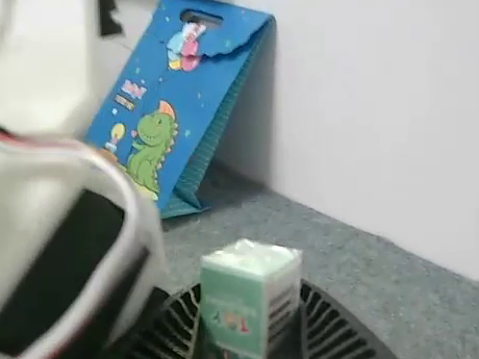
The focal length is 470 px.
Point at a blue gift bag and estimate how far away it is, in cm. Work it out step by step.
Position in the image: (177, 97)
Edge pixels: (139, 182), (211, 0)
Size in pixels = sqrt((211 - 139)^2 + (182 - 0)^2) = 196 px
Real size ≈ 24.0 cm
Distance from the camera = focal length * real size / size in pixels = 470 * 24.0 / 196 = 57.6 cm
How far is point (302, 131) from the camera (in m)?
0.554
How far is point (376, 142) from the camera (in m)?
0.488
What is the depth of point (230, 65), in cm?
54.3
